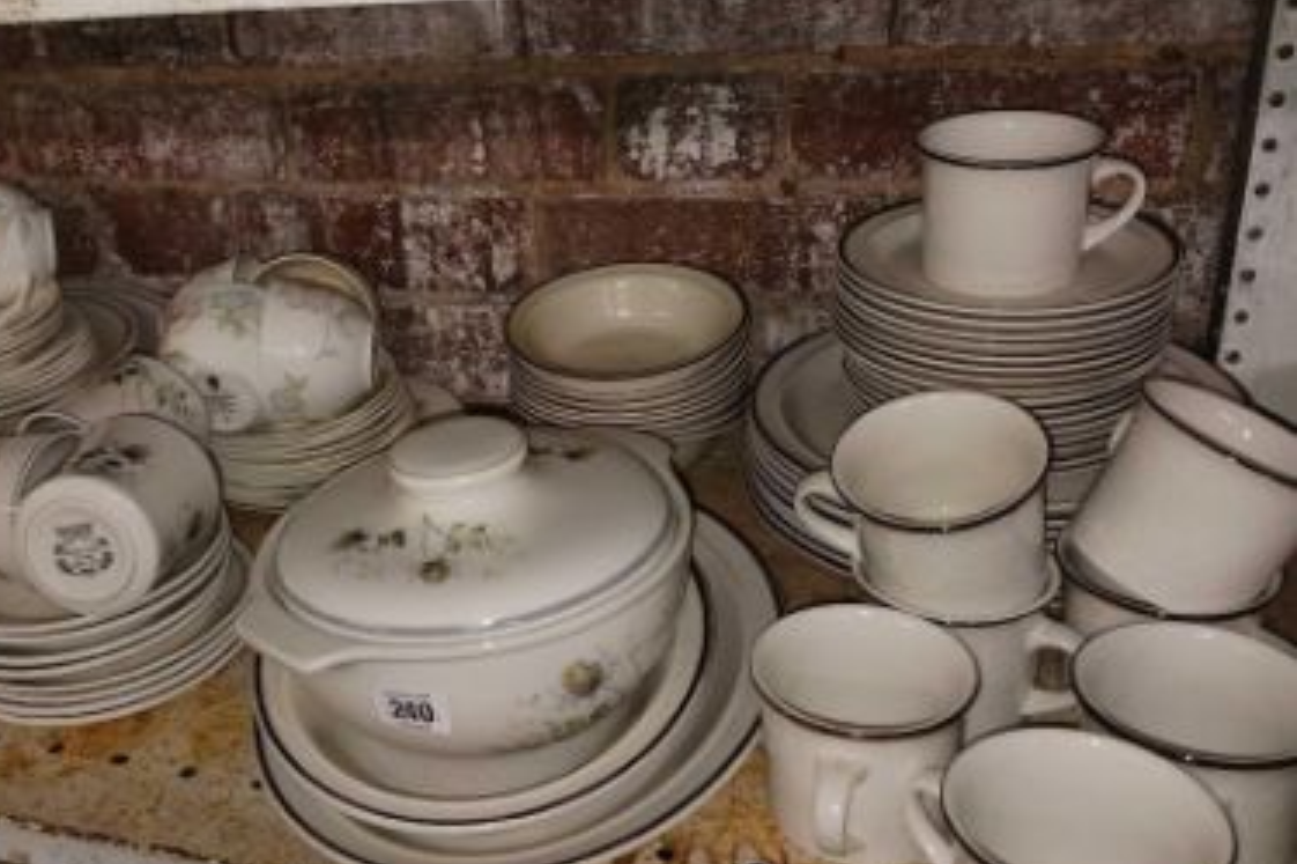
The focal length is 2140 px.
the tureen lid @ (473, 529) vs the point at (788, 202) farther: the point at (788, 202)
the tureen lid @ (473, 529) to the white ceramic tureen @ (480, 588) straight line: 38mm
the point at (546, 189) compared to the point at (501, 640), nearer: the point at (501, 640)
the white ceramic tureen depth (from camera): 988mm
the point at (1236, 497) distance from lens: 984mm
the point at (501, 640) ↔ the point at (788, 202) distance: 443mm
